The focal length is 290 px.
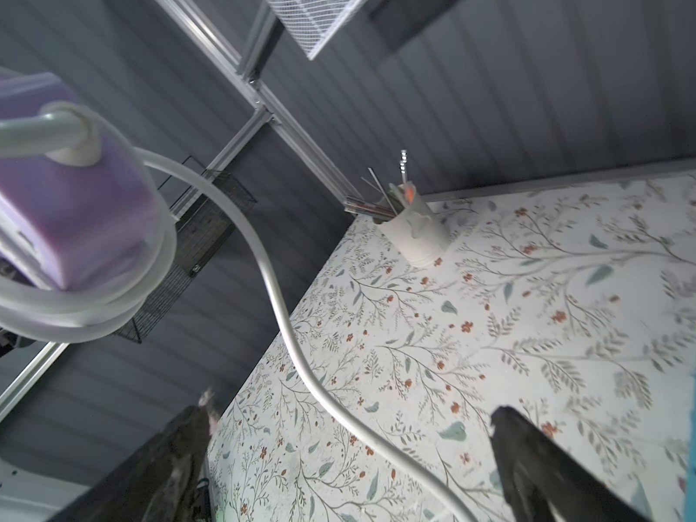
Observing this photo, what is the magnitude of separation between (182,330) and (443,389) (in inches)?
25.55

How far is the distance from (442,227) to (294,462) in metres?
0.44

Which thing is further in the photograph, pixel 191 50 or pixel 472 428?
pixel 191 50

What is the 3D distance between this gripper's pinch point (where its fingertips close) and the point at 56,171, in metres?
0.11

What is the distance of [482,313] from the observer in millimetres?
393

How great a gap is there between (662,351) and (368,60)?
0.53 metres

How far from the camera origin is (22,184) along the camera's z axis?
0.08 meters

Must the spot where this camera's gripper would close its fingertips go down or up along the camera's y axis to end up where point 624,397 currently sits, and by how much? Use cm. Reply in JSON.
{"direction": "down", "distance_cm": 6.0}

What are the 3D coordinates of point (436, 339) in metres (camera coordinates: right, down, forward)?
(0.128, 0.105, 0.421)

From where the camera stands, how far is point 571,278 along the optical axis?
33.6 cm

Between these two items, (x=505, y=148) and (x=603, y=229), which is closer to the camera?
(x=603, y=229)

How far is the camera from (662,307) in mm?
264

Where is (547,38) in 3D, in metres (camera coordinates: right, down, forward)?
(0.232, -0.241, 0.331)

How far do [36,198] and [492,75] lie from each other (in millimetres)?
485

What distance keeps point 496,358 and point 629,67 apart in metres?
0.33

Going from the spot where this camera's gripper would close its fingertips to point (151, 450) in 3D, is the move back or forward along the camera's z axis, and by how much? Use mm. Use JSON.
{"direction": "back", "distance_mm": 21}

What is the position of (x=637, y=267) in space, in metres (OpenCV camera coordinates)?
(0.297, 0.006, 0.296)

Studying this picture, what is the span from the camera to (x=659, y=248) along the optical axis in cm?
29.2

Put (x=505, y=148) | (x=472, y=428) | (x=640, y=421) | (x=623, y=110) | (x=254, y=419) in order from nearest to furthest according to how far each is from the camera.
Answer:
(x=640, y=421) → (x=472, y=428) → (x=623, y=110) → (x=505, y=148) → (x=254, y=419)

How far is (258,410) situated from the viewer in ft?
2.10

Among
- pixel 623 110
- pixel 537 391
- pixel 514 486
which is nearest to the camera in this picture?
pixel 514 486

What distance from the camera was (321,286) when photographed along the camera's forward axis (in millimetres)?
780

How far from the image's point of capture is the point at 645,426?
231mm

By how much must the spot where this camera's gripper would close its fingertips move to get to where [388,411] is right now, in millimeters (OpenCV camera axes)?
(54, 146, 313)

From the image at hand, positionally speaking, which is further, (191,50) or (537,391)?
(191,50)

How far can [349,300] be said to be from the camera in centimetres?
64.3

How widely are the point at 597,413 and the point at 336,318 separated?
0.46 metres
